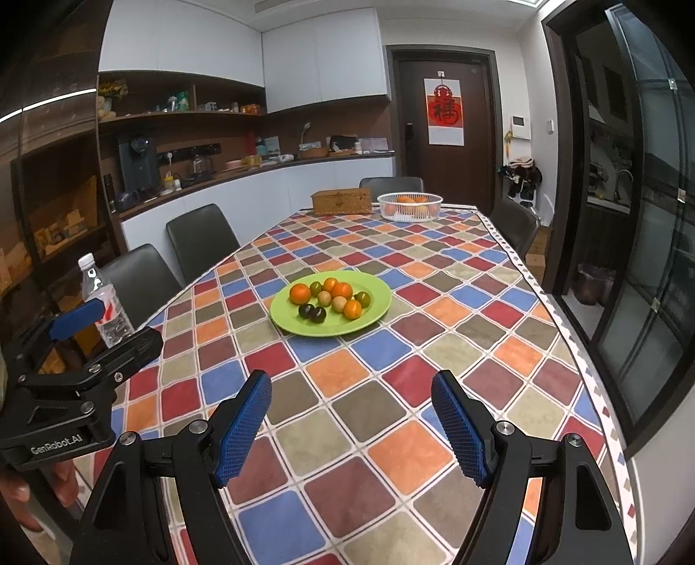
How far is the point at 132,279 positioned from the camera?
74.7 cm

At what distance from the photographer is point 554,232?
1523 millimetres

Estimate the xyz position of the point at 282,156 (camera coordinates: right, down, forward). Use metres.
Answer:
(-0.615, -1.271, 2.092)

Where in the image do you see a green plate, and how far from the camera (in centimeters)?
(373, 313), 44.0 centimeters

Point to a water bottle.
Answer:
(106, 306)

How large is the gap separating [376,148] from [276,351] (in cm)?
215.5

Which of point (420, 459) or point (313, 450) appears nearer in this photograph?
point (420, 459)

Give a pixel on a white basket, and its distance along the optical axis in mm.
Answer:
[409,206], 892 mm

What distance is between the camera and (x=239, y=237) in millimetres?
1533

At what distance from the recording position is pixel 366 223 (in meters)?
0.97

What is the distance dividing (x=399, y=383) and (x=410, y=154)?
2.42 meters

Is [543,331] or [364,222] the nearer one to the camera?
[543,331]

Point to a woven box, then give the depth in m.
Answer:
[342,201], 1.090 m

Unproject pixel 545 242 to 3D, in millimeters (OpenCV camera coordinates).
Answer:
(1525, -446, 1670)

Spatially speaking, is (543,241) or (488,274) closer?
(488,274)

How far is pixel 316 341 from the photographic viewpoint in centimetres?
41.2

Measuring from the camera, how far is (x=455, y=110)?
1866 mm

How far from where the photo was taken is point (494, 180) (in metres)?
2.03

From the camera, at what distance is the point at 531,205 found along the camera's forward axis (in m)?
1.74

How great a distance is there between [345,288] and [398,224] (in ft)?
1.79

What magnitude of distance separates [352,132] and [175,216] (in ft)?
5.50
